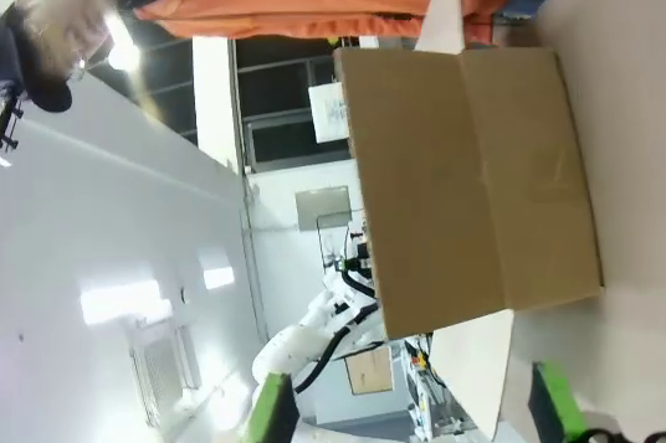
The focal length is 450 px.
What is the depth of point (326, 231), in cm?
543.0
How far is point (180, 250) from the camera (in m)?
3.40
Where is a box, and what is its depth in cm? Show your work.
Position in the image: (464, 138)
Opposite edges: (449, 54), (495, 311)
Apparent size = sqrt((495 - 449)^2 + (311 - 54)^2) = 261 px
True size ≈ 23.8 cm
Distance = focal length * true size / apparent size = 450 * 23.8 / 261 = 41.0 cm
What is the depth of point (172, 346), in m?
2.96
